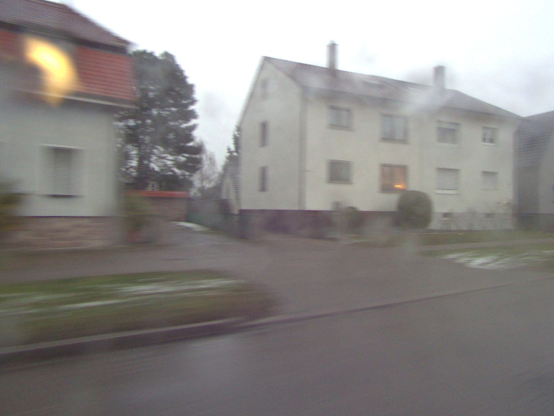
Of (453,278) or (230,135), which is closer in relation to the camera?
(453,278)

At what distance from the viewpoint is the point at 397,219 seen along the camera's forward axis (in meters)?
20.5

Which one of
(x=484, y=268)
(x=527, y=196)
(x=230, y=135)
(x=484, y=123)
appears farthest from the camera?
(x=230, y=135)

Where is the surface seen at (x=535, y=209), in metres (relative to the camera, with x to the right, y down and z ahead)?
(18.97, 0.13, 27.55)

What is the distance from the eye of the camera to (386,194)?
2153 centimetres

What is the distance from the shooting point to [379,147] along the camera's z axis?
69.8 ft

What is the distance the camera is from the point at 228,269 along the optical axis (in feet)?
28.6

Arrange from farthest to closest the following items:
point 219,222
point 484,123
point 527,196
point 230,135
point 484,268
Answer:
point 230,135 > point 527,196 > point 484,123 > point 219,222 > point 484,268

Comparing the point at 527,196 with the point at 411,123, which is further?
the point at 527,196

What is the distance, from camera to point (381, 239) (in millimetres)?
15845

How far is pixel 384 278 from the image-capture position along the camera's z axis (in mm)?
8150

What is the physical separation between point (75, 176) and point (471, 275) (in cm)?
1155

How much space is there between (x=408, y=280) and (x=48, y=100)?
11242mm

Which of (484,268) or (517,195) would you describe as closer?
(484,268)

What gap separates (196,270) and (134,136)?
3107 centimetres

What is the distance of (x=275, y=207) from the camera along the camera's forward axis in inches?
862

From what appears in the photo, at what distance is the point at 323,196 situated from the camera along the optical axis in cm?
1996

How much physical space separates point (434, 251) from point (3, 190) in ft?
42.1

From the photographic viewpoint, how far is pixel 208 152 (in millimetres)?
68747

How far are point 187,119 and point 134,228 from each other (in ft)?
88.6

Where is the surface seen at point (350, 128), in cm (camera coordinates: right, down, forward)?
(399, -413, 2057)

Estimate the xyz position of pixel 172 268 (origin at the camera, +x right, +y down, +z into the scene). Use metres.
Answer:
(-2.35, 1.30, 8.64)

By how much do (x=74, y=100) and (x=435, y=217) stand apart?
64.3 ft
